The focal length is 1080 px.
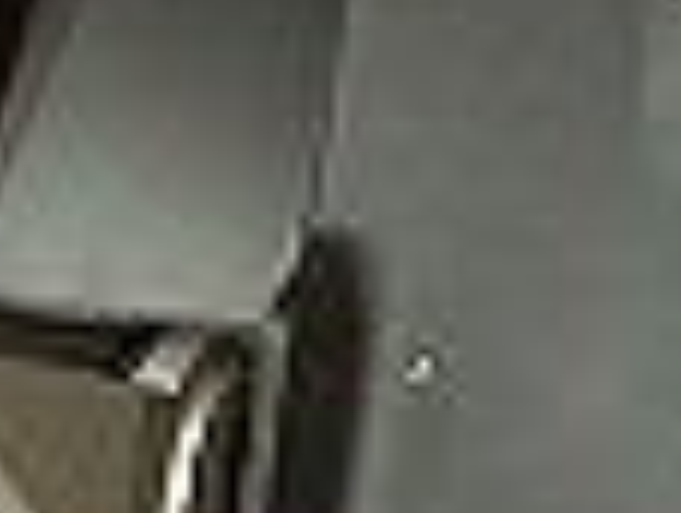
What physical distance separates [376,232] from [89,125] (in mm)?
177

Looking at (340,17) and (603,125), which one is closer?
(603,125)

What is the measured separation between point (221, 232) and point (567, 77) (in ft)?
0.534

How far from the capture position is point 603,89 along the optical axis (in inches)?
17.63

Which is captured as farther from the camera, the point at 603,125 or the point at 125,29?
the point at 125,29

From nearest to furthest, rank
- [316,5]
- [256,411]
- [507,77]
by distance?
[256,411] < [507,77] < [316,5]

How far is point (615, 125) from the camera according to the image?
1.454ft

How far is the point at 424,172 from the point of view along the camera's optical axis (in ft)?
1.477

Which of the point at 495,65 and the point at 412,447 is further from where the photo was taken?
the point at 495,65

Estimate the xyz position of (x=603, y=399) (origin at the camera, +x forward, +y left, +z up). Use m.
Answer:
(0.411, -0.096, -0.054)

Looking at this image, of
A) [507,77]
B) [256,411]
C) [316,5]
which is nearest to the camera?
[256,411]

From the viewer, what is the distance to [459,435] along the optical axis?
412 millimetres

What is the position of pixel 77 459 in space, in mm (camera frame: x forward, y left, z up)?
(325, 81, -63)

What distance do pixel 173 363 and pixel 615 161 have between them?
0.631ft

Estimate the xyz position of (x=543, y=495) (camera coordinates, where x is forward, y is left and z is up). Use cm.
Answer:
(40.3, -7.3, -8.8)

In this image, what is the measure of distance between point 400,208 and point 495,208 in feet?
0.124

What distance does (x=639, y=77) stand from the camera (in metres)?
0.446

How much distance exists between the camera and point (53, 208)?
52.3 centimetres

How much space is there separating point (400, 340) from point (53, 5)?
27.9cm

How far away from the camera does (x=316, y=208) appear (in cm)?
45.5

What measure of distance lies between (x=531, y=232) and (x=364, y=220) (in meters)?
0.066

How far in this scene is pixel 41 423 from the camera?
12.27 inches

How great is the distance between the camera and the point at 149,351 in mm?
381
